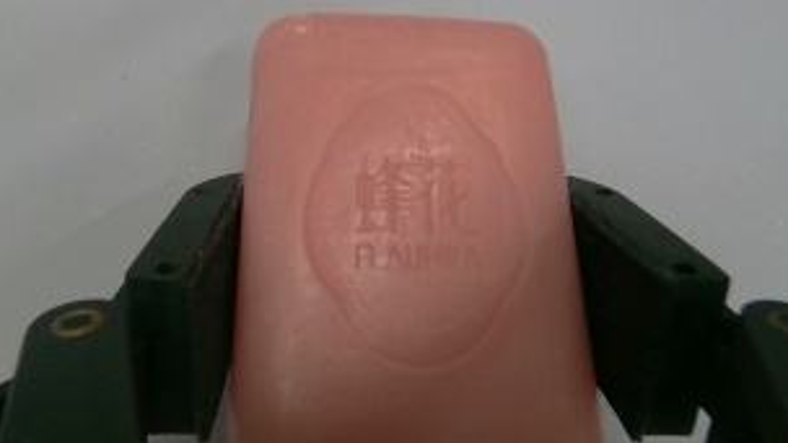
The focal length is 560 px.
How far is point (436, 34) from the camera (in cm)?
9.1
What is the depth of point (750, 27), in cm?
13.6
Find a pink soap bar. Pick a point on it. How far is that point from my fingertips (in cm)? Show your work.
Where the fingertips would meet: at (385, 221), depth ≈ 11.4 cm
Pink soap bar: at (416, 389), depth ≈ 7.3 cm
Ahead = object depth - fingertip depth = 7.3 - 11.4 = -4.1 cm
Right of the fingertips ≈ 0.1 cm
Down from the fingertips ≈ 1.9 cm
Straight-line distance = √(ahead² + right² + down²) = √((-4.1)² + 0.1² + 1.9²) = 4.5 cm
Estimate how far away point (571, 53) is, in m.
0.131
